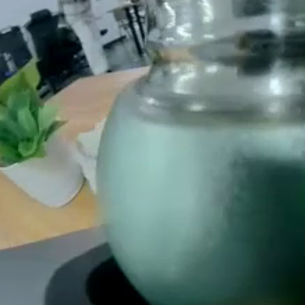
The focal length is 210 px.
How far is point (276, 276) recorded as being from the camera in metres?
0.059

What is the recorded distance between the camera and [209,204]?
0.068 metres

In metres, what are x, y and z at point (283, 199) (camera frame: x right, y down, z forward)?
(0.038, 0.016, 0.057)

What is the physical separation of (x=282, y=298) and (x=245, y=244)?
27 millimetres

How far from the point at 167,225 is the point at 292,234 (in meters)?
0.043

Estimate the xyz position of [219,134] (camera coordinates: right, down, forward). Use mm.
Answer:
(21, -6, 68)

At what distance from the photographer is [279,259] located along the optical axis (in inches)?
2.28

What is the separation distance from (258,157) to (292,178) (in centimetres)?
1.3

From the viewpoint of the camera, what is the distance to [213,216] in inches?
2.64

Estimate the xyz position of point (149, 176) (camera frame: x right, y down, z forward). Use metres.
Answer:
(-0.001, 0.008, 0.081)

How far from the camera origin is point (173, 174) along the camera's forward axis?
7.5cm

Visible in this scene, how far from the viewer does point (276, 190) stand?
5.8cm

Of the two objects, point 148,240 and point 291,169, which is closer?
point 291,169

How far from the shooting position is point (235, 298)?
67 mm

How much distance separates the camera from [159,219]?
7.9 centimetres

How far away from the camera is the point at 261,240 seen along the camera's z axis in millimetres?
60

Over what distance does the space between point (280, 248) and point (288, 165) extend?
1.10 inches

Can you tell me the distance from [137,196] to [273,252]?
0.053 metres

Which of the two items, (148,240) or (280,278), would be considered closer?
(280,278)
